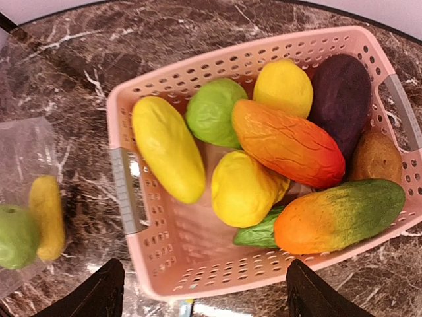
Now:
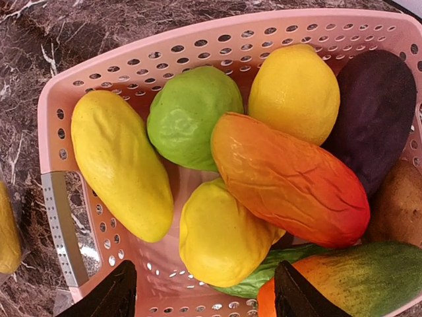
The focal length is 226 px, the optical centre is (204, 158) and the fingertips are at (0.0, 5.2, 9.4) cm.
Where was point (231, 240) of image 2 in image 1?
[250, 181]
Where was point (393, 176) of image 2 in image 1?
[364, 140]
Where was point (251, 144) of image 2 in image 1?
[256, 114]
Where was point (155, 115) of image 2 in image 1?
[193, 108]
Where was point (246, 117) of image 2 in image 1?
[252, 101]
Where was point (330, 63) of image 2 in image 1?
[307, 70]
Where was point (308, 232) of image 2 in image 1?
[300, 169]
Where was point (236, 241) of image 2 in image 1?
[253, 182]
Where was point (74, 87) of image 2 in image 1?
[133, 93]
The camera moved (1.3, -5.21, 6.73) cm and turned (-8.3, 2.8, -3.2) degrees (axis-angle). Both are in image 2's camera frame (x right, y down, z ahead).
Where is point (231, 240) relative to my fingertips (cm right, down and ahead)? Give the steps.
Same point in image 1: (250, 181)
Lens distortion: small
With the camera's turn undone = (250, 181) rotated by (8.3, -2.8, 3.2) degrees = (238, 150)
Disparity in y = 150 - 240 = -90 px
Pixels from centre = 150 - 158 = -8 px
Depth = (focal length · move down - pixels from centre · move ahead) / disparity = (226 · (-5.21) - (-8) · 6.73) / (-90) = (-1177.46 - (-53.84)) / (-90) = -1123.62 / (-90) = 12.5 cm
Right of the camera ≈ 1.6 cm
Down from the camera ≈ 4.7 cm
Offset = (right, down, depth) - fingertips = (1.6, 4.7, 12.5) - (0.0, 5.2, 9.4) = (1.6, -0.5, 3.1) cm
Between the fingers? no
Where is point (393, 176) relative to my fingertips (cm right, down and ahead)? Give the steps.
Same point in image 1: (364, 140)
Lens distortion: too large to triangulate
Estimated depth ≈ 13.0 cm
Right of the camera ≈ 14.3 cm
Down from the camera ≈ 1.4 cm
Offset = (right, down, depth) - fingertips = (14.3, 1.4, 13.0) - (0.0, 5.2, 9.4) = (14.3, -3.8, 3.6) cm
Between the fingers? no
